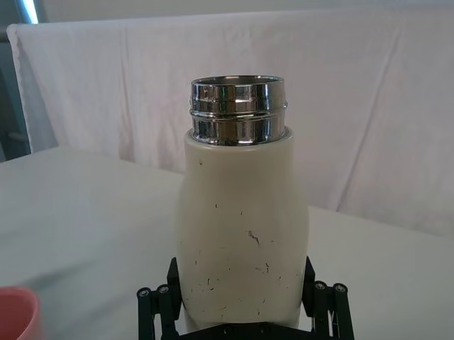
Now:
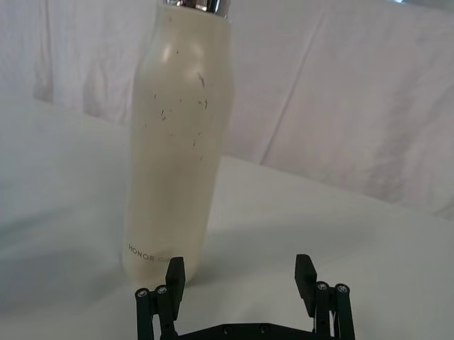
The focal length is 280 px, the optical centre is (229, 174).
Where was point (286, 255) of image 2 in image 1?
out of view
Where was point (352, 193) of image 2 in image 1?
out of view
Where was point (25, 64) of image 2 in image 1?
[111, 127]
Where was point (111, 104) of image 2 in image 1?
[182, 155]
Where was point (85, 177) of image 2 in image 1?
[158, 249]
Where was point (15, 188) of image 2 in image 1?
[99, 267]
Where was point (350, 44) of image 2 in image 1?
[439, 65]
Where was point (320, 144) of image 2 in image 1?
[411, 182]
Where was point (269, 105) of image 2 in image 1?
[342, 145]
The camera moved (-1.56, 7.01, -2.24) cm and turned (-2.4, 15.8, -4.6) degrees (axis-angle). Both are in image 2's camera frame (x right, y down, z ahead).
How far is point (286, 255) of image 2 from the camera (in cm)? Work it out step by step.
Match in image 1: out of view, so can't triangulate
Estimated depth ~ 30.1 cm
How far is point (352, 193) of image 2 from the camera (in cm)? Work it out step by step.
Match in image 1: out of view, so can't triangulate
Estimated depth ~ 49.1 cm
